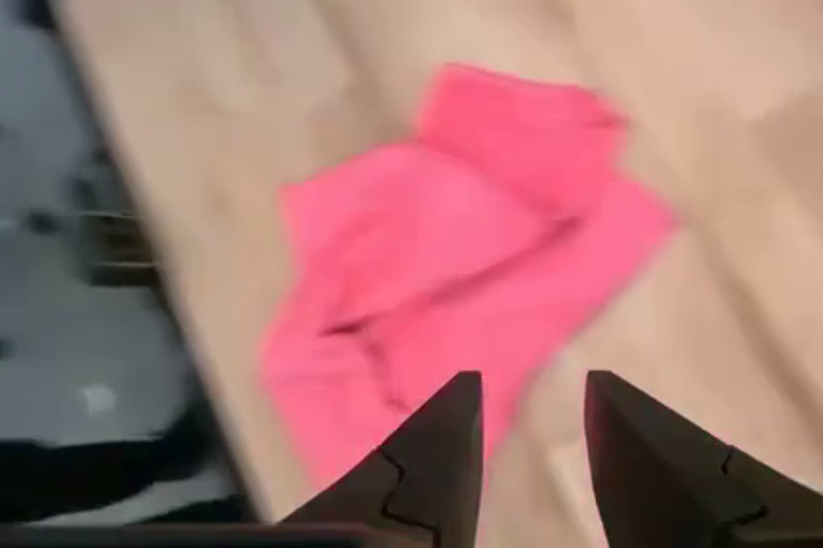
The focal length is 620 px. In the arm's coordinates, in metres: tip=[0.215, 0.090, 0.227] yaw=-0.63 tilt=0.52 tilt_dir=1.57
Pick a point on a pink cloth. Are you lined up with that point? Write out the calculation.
Pink cloth: pixel (449, 254)
Where the gripper would land: (648, 347)
Gap right in the picture ~ -0.110 m
Gap up in the picture ~ 0.054 m
Picture right, in the arm's axes = (cos(yaw), sin(yaw)) = (cos(-0.63), sin(-0.63)) = (0.808, -0.589)
Picture up, in the arm's axes = (-sin(yaw), cos(yaw)) = (0.589, 0.808)
Move = gap right * picture right + gap up * picture up = -0.110 * (0.808, -0.589) + 0.054 * (0.589, 0.808) = (-0.057, 0.108) m
Goal = tip + move = (0.215, 0.090) + (-0.057, 0.108) = (0.158, 0.198) m
Distance to move = sqrt((-0.057)**2 + 0.108**2) = 0.122 m
Lined up (within 0.02 m)? 0.122 >= 0.02, so no
